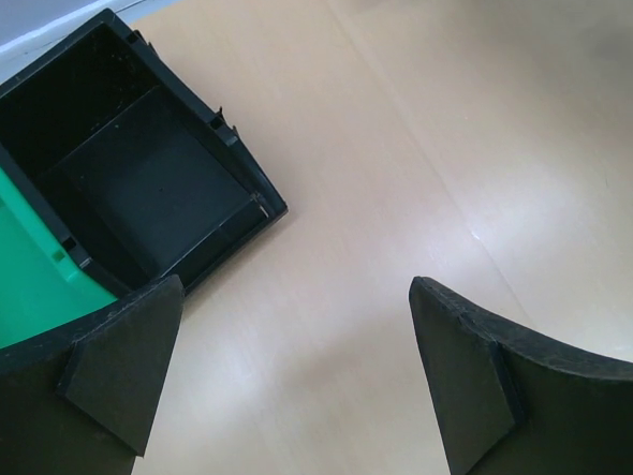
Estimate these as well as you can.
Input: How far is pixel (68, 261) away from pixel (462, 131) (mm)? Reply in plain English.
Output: The distance is about 292 millimetres.
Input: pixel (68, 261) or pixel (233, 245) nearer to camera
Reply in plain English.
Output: Pixel (68, 261) sits closer.
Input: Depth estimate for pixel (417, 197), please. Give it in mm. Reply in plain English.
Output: Approximately 321 millimetres.
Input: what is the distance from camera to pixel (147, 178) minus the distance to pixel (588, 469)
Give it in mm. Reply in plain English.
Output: By about 273 millimetres.
